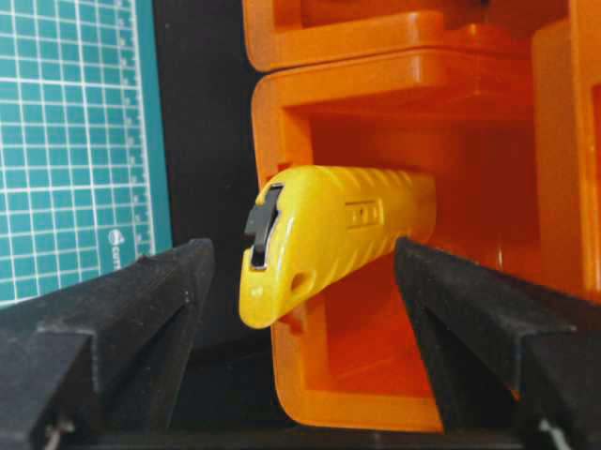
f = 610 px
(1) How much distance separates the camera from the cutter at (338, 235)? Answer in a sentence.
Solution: It's about 168 millimeters away.
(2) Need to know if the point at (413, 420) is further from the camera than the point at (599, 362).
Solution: Yes
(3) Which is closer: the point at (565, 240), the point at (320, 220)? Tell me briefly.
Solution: the point at (565, 240)
